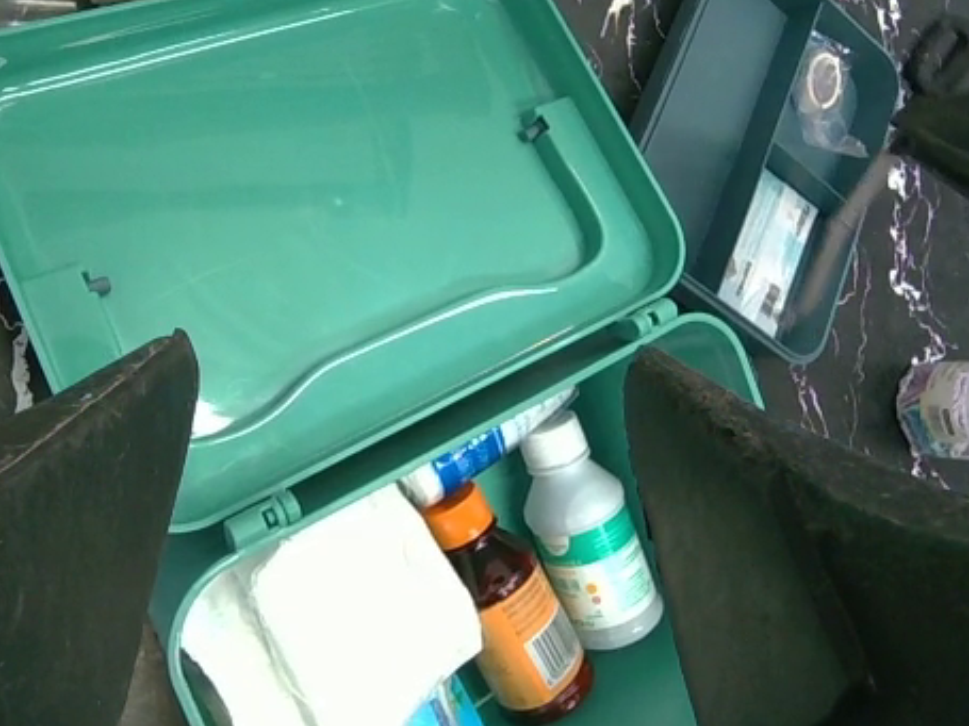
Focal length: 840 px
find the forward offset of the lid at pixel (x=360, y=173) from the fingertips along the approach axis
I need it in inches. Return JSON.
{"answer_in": 5.1}
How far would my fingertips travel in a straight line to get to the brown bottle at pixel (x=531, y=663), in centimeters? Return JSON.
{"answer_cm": 24.1}
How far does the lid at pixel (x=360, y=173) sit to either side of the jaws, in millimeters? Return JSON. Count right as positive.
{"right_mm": -18}
